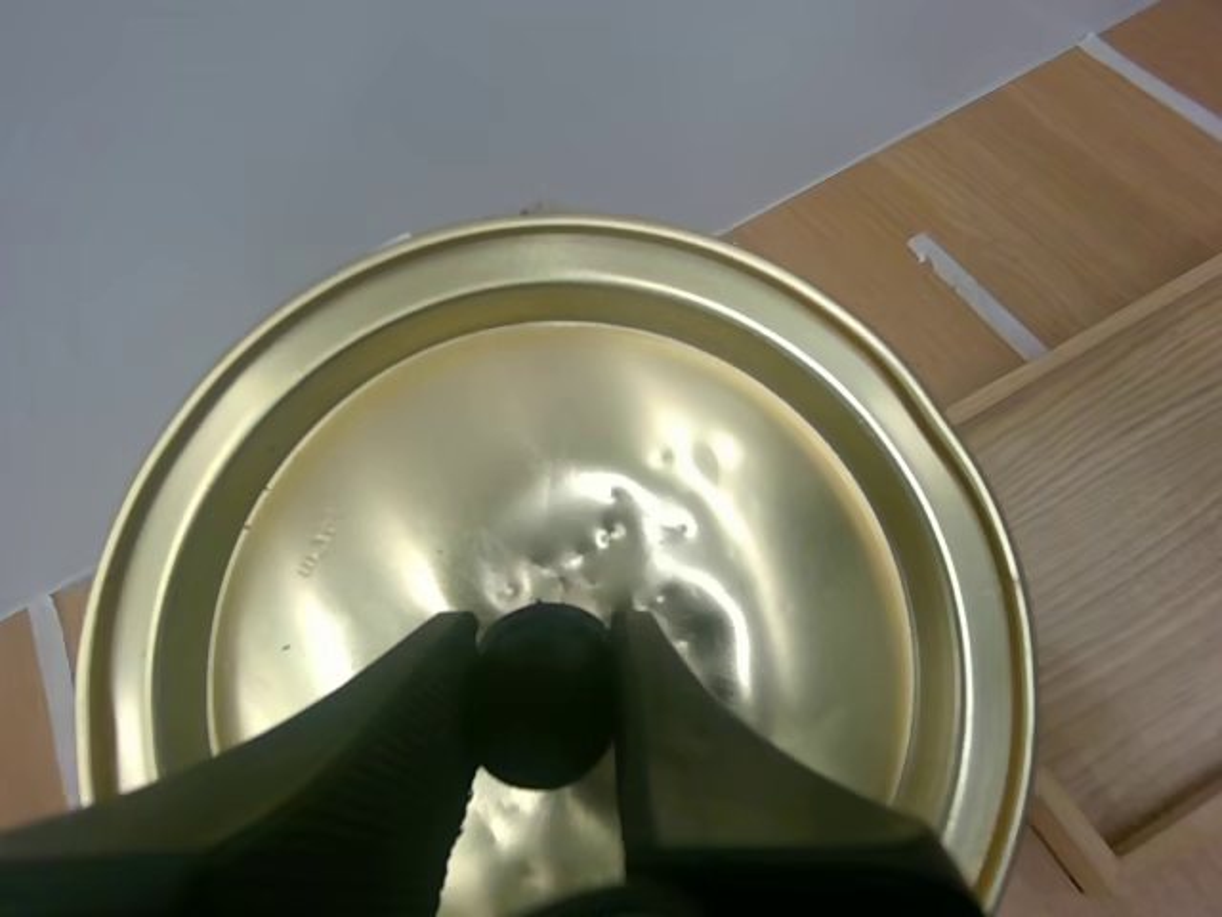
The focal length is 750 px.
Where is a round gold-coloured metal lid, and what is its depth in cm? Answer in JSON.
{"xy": [600, 415], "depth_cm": 15.0}
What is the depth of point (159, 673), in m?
0.134
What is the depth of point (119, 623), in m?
0.135
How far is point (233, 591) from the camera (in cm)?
14.4
